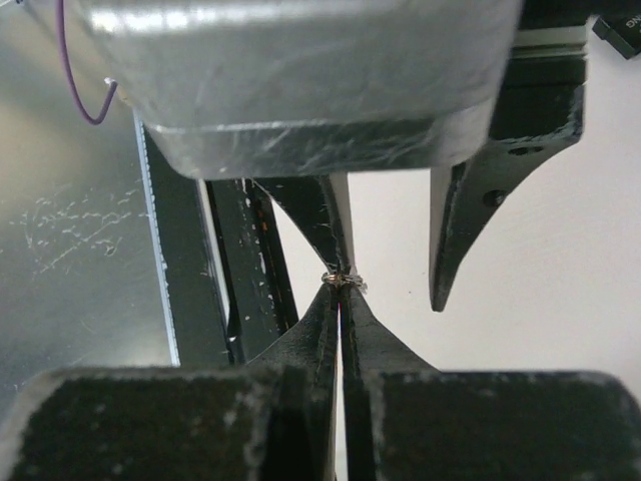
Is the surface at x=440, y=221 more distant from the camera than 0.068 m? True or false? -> True
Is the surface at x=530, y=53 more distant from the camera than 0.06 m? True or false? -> True
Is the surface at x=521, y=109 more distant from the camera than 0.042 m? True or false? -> True
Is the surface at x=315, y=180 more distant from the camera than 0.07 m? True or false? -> True
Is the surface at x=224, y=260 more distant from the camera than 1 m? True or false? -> False
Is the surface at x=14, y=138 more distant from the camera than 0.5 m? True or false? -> True
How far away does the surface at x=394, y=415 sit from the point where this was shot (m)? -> It's roughly 0.033 m from the lens.
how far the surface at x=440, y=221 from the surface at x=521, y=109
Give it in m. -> 0.062 m or so.
